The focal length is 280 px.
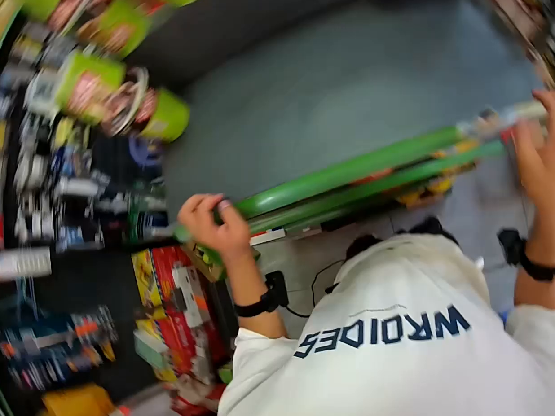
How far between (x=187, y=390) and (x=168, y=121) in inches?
60.28

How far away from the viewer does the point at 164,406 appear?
48.55 inches

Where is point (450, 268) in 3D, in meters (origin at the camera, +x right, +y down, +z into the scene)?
(0.276, 0.101, 0.376)

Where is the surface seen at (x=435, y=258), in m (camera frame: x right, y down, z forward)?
(0.268, 0.091, 0.413)

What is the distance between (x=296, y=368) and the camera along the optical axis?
0.917ft

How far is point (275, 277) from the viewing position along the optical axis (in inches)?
20.60

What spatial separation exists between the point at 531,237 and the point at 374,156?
0.871ft

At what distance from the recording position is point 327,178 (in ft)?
1.344

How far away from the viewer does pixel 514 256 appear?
0.958ft

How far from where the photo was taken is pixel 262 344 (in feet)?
1.373

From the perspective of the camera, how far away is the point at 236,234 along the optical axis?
427mm

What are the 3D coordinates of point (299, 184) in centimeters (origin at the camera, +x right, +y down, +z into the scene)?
(3.4, -3.6, 42.0)

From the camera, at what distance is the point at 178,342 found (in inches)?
52.55

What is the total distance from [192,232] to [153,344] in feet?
3.983

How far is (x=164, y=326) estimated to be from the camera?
53.23 inches
